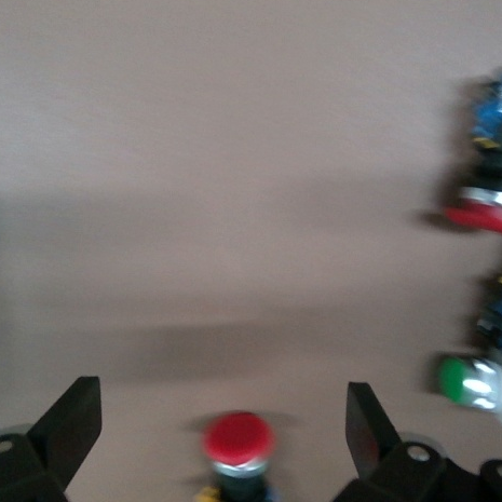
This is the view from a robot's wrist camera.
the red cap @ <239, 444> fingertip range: 7.4 centimetres
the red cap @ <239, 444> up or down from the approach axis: down
